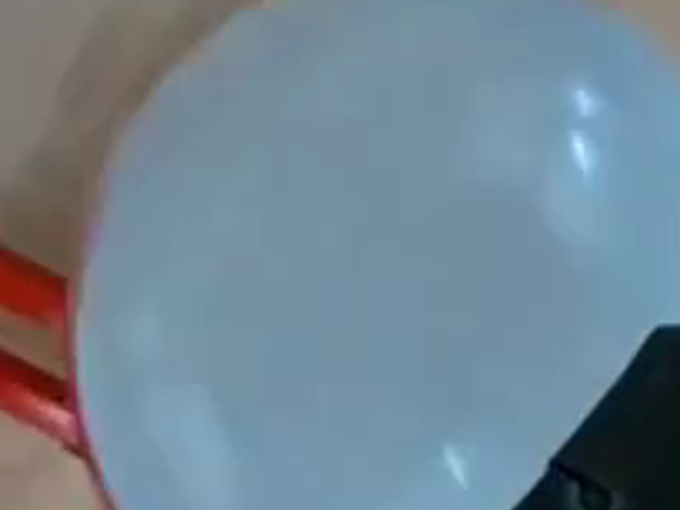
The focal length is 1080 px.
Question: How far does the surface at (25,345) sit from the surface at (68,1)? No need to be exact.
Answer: About 3 inches.

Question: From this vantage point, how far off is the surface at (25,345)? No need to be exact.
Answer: About 12 inches.

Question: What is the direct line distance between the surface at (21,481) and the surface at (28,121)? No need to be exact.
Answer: About 4 inches.

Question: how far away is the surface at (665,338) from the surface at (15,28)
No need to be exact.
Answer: About 9 inches.

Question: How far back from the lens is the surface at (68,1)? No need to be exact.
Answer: About 11 inches.

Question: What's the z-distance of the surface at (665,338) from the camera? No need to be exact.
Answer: About 4 inches.

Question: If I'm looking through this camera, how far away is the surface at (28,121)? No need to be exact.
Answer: About 12 inches.

